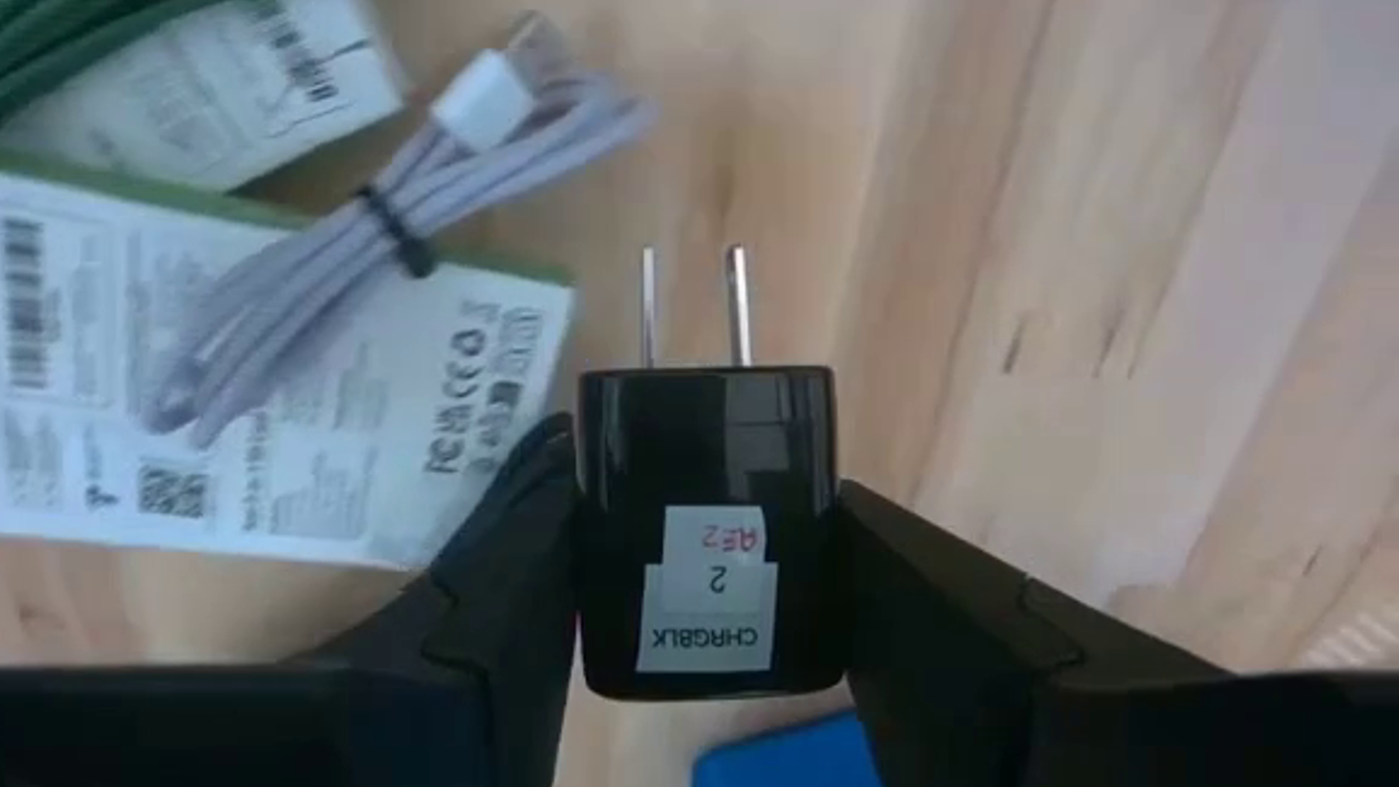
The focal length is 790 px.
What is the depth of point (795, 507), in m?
0.09
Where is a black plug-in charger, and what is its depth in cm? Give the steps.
Location: (703, 490)
Endpoints: (583, 480), (834, 466)
Apparent size = √((834 - 583)² + (480 - 466)²) = 251 px
Real size ≈ 3.0 cm
Depth = focal length · real size / apparent size = 790 · 3.0 / 251 = 9.4 cm
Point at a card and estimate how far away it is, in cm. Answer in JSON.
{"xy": [371, 417], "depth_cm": 17.0}
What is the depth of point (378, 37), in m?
0.15
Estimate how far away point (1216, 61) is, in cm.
18.0
